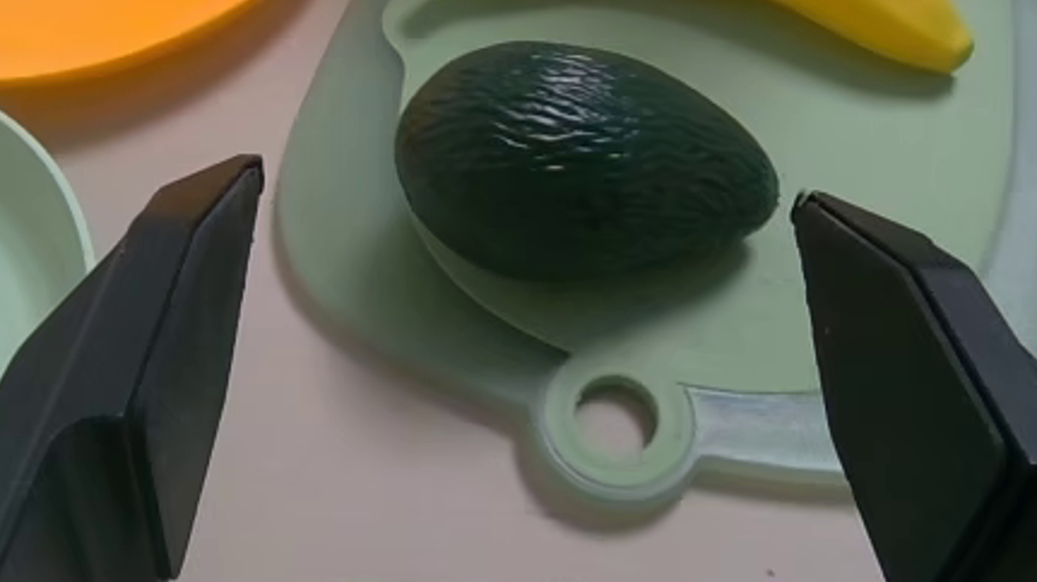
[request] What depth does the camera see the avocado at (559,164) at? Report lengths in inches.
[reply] Maybe 8.0 inches.
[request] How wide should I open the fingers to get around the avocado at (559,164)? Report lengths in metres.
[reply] Best guess: 0.052 metres.
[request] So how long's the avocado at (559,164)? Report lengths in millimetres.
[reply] 88 millimetres, roughly.
